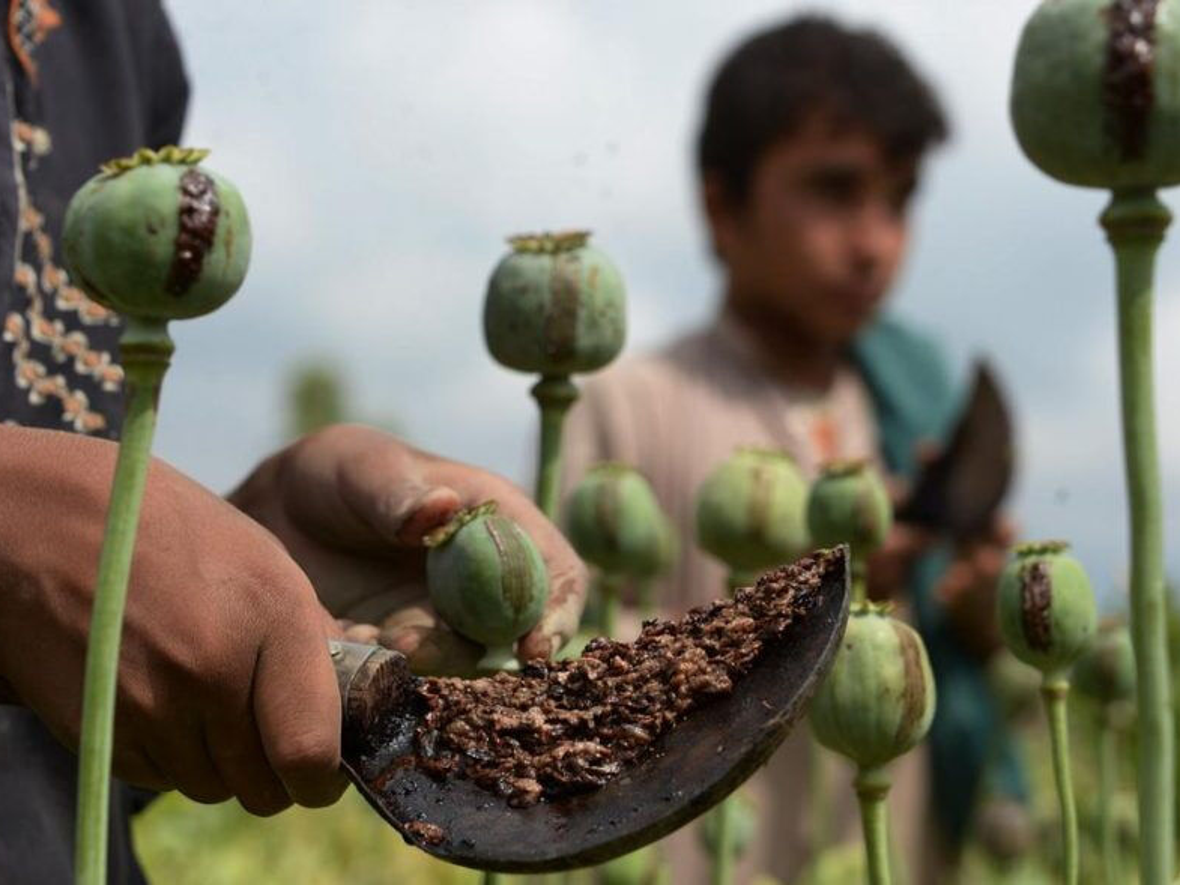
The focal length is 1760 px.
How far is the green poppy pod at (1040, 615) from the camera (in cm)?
74.5
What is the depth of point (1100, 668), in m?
0.98
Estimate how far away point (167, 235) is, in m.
0.51
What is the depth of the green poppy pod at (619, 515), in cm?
107.2
